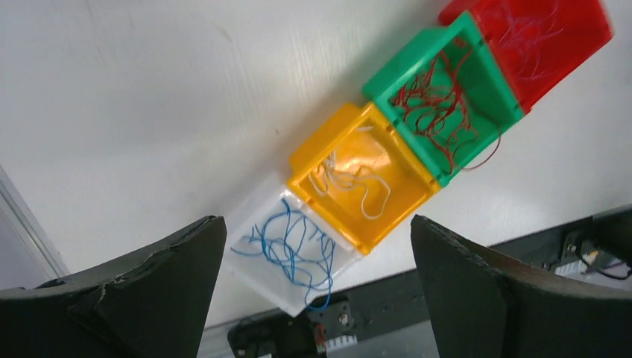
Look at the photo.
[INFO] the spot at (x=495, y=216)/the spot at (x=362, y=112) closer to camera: the spot at (x=362, y=112)
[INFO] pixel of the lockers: lockers not found
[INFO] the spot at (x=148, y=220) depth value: 40.2 centimetres
